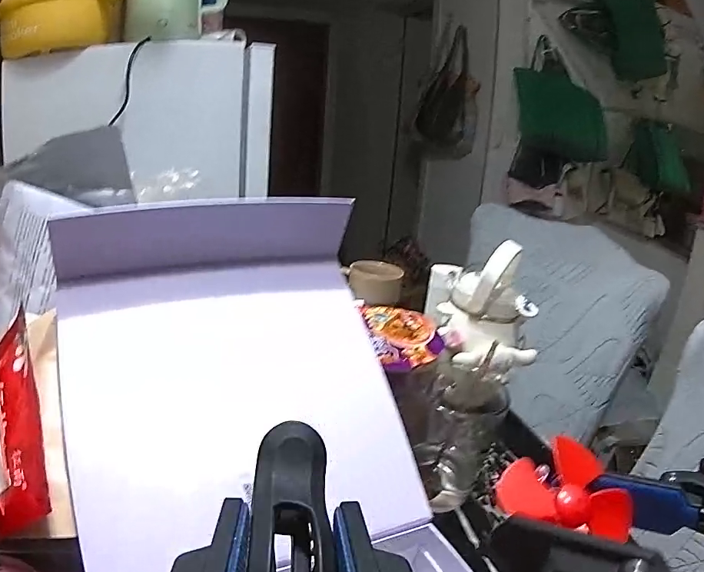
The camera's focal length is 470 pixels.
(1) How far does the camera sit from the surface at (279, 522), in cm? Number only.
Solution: 11.3
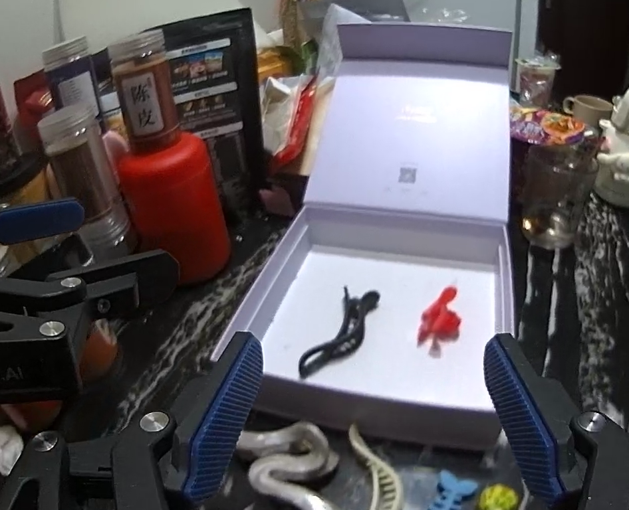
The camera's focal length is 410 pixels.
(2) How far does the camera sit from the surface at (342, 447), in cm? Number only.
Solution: 28.9
